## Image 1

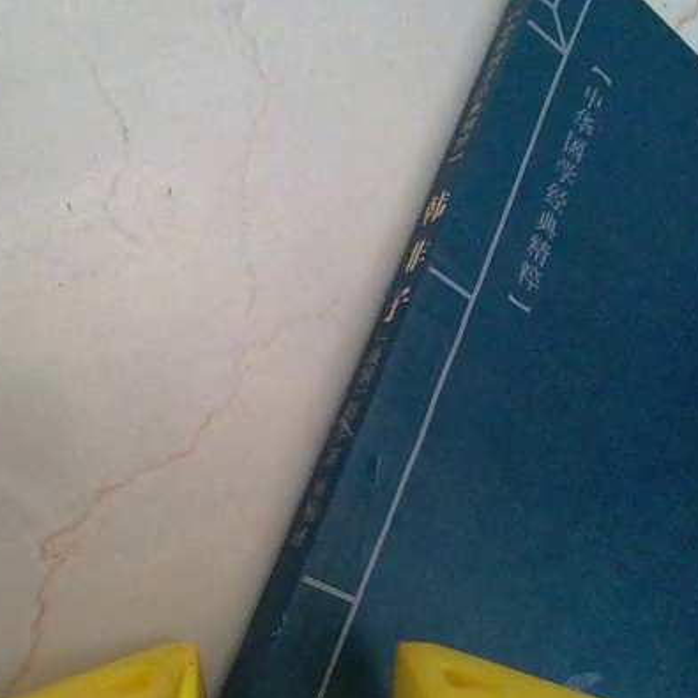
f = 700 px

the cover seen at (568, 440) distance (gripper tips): 57 mm
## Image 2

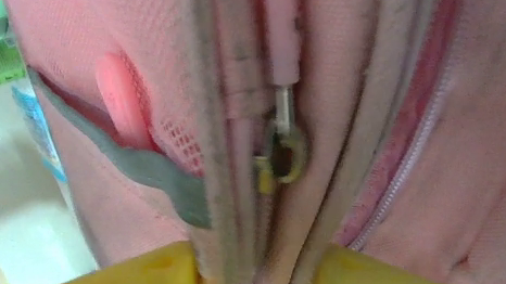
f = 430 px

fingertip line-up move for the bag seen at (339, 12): right 12 mm and up 57 mm
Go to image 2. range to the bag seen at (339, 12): 62 mm
